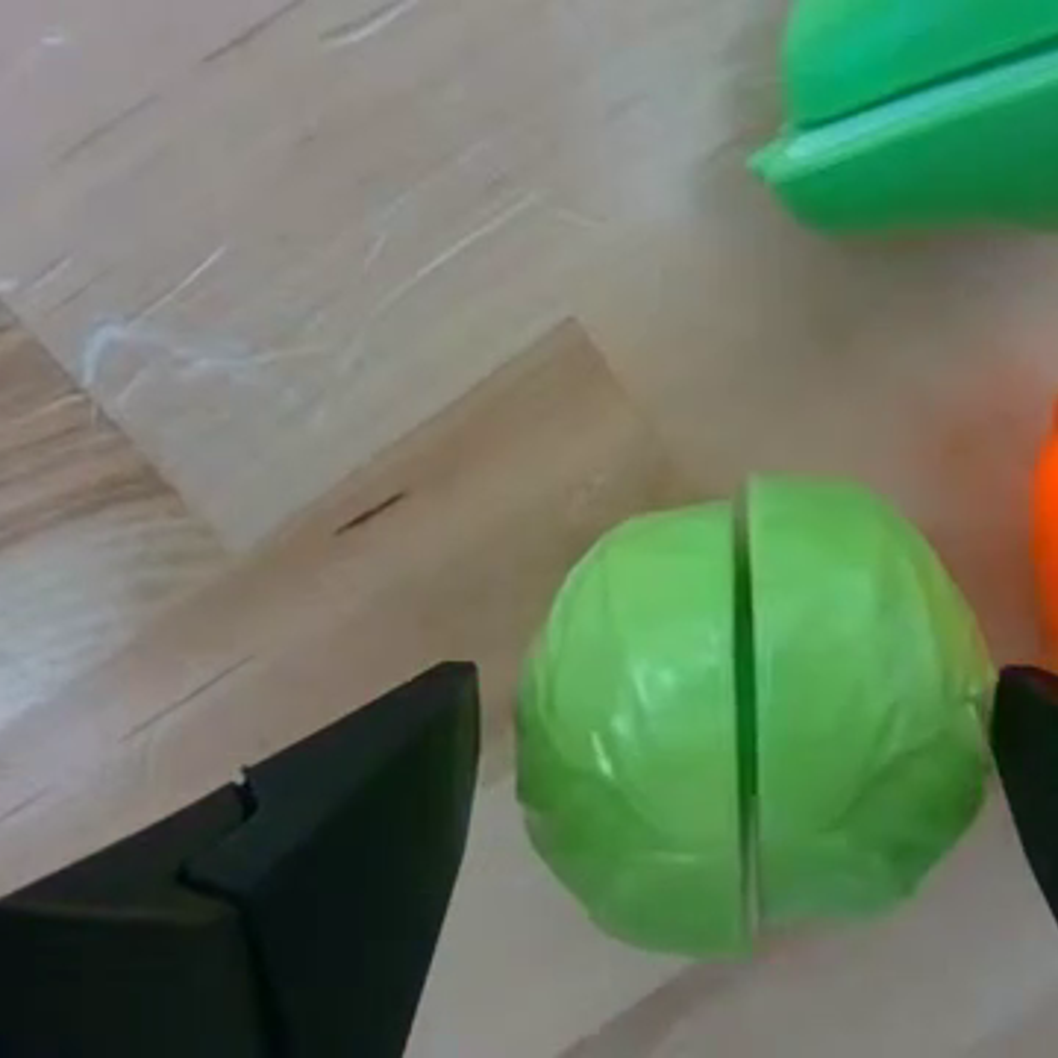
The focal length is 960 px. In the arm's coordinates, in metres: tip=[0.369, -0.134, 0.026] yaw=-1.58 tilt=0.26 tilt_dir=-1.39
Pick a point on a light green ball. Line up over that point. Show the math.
Light green ball: pixel (753, 721)
Spot straight below the gripper: (742, 705)
Offset right in the image ≈ -0.006 m
Offset up in the image ≈ 0.009 m
Image right, in the arm's axes = (cos(yaw), sin(yaw)) = (cos(-1.58), sin(-1.58)) = (-0.009, -1.000)
Image up, in the arm's axes = (-sin(yaw), cos(yaw)) = (1.000, -0.009)
Move = offset right × image right + offset up × image up = -0.006 × (-0.009, -1.000) + 0.009 × (1.000, -0.009) = (0.009, 0.006) m
Target = tip + move = (0.369, -0.134) + (0.009, 0.006) = (0.378, -0.128) m
Length of the move = √(0.009² + 0.006²) = 0.011 m
Lined up to begin with (within 0.02 m)? 0.011 < 0.02, so yes
